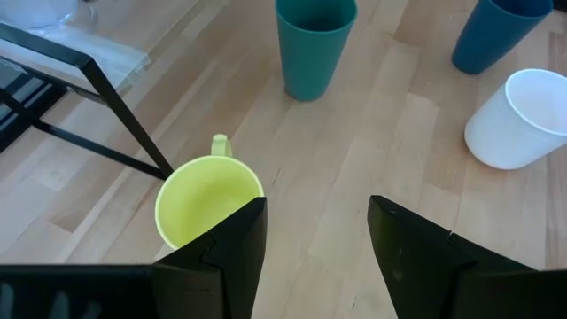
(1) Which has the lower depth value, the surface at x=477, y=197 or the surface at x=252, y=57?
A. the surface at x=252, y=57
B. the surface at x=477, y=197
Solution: B
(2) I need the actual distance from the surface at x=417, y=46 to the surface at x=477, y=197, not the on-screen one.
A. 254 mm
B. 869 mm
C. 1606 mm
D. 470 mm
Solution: A
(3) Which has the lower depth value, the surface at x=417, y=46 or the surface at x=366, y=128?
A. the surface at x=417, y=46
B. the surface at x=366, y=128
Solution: B
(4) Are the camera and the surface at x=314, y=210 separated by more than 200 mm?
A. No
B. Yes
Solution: B
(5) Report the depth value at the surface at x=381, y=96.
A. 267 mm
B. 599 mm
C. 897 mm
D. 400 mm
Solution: D
